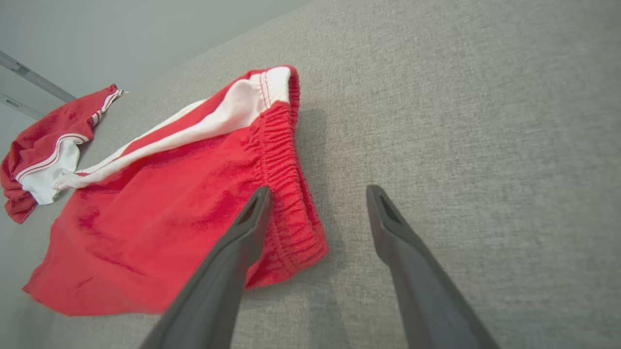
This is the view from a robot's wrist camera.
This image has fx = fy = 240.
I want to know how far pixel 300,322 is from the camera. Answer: 11.1 cm
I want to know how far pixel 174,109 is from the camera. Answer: 25.9 cm
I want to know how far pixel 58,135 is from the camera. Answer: 35.0 cm
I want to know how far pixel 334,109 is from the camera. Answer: 15.5 cm
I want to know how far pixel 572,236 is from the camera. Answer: 8.2 cm
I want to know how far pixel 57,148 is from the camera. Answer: 34.4 cm
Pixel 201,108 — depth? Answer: 17.0 cm
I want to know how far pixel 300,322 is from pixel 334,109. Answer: 12.2 cm
